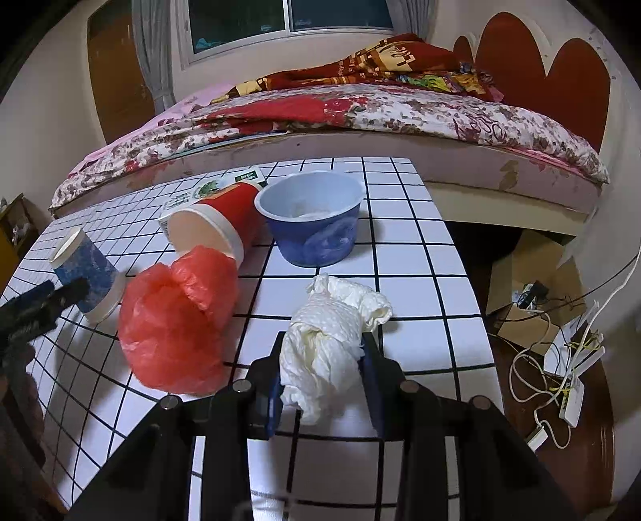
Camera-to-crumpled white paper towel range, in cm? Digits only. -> 10.2
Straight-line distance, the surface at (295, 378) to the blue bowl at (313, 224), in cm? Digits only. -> 10.2
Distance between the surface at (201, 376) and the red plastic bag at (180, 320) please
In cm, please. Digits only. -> 3.3
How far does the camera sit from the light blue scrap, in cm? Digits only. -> Not visible
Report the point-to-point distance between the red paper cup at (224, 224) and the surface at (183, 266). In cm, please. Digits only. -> 4.4
